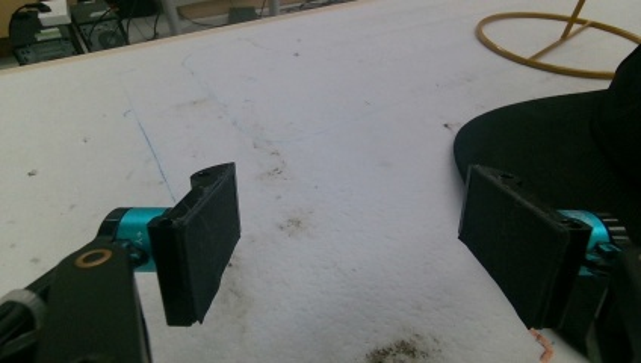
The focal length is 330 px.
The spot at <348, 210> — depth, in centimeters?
approximately 16.1 centimeters

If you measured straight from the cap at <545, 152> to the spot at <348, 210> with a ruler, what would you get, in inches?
approximately 5.1 inches

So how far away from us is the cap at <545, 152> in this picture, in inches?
approximately 7.7 inches

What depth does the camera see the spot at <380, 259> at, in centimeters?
approximately 14.1 centimeters

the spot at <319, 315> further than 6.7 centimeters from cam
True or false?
true

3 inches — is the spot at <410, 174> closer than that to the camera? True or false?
false

